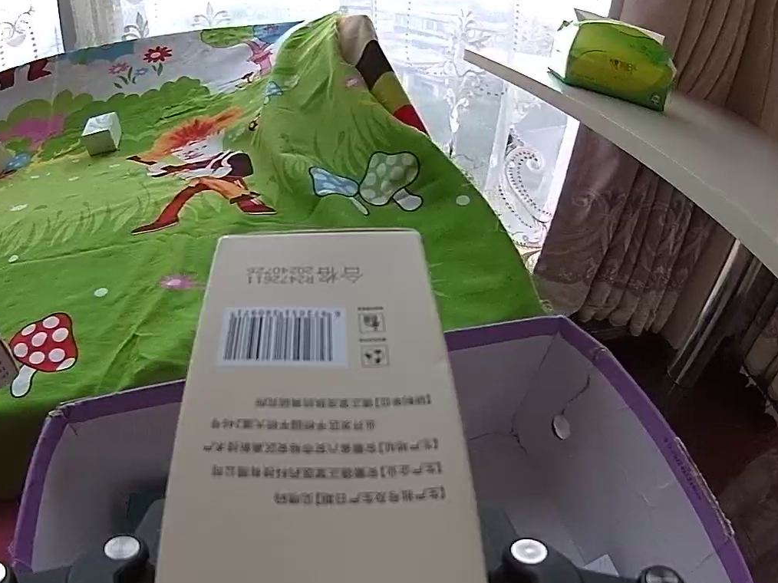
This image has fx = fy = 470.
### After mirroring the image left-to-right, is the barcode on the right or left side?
right

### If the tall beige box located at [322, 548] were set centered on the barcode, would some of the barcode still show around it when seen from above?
no

